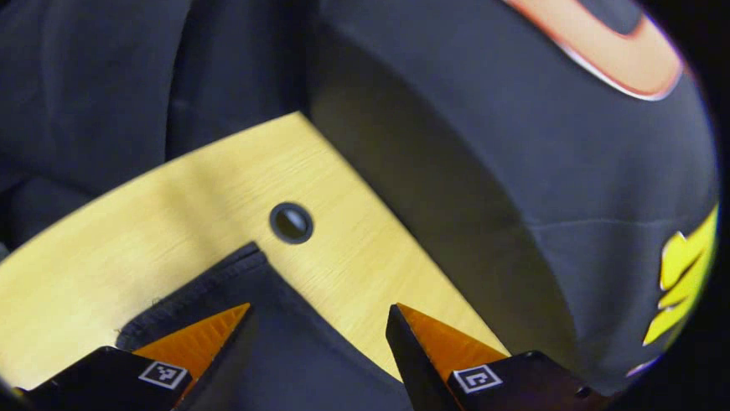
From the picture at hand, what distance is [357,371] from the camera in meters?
0.30

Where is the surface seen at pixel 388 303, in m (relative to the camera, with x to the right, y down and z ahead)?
(0.040, 0.172, 0.392)

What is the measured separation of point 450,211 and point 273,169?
268 mm

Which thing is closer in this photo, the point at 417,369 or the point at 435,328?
the point at 417,369

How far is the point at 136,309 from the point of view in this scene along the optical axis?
0.19 metres

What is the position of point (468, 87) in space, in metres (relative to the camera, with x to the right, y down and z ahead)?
(0.106, -0.130, 0.229)

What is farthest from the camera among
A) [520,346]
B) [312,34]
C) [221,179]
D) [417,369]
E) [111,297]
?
[520,346]

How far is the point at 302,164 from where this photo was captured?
0.43 m

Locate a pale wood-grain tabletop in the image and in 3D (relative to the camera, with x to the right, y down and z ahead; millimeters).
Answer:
(148, 236), at (-249, 41, 236)

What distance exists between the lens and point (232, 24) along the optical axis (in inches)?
11.06

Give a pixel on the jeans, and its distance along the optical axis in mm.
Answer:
(308, 394), 247 mm

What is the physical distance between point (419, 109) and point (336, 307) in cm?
29.9

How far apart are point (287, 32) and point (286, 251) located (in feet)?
1.13

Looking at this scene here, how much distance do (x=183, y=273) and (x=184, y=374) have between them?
242mm

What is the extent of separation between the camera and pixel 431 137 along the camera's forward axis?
0.952 ft

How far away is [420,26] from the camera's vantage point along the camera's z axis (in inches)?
8.12

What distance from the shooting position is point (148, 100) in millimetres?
331

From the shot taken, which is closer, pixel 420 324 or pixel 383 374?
pixel 420 324

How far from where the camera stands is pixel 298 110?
0.40 metres
